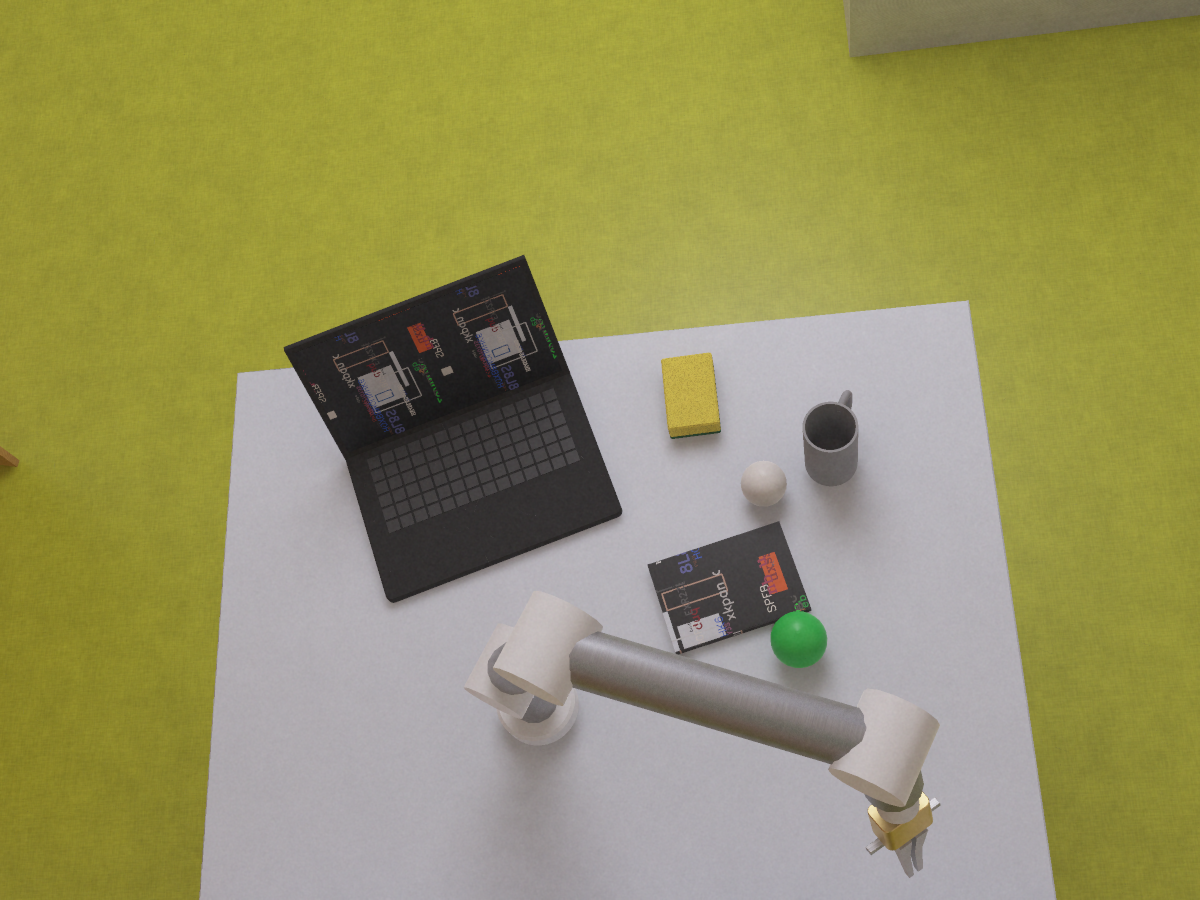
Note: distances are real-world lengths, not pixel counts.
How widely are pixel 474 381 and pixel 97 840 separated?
118.3 centimetres

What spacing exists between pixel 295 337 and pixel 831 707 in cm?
176.7

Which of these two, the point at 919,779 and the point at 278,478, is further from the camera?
the point at 278,478

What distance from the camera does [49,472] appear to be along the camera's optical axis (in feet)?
9.157

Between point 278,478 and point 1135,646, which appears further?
point 1135,646

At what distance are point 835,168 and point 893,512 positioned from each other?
1154 mm

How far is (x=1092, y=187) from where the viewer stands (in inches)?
105.62

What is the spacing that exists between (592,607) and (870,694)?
56.3 centimetres

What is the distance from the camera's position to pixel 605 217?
281.8cm

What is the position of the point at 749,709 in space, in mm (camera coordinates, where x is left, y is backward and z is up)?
(-133, -1301, -230)

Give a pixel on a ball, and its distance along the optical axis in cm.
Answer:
(798,639), 169.7 cm

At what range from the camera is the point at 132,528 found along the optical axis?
2.718 m

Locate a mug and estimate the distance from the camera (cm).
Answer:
(831, 435), 184.2 cm

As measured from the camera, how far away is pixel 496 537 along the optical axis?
1.862 meters

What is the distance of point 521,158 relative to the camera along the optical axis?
2900 mm

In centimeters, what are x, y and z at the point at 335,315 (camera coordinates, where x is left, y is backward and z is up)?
(51.0, -282.7, 25.9)

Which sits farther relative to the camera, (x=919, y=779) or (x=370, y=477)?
(x=370, y=477)

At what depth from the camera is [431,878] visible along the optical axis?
5.649 ft

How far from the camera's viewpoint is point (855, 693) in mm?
1729
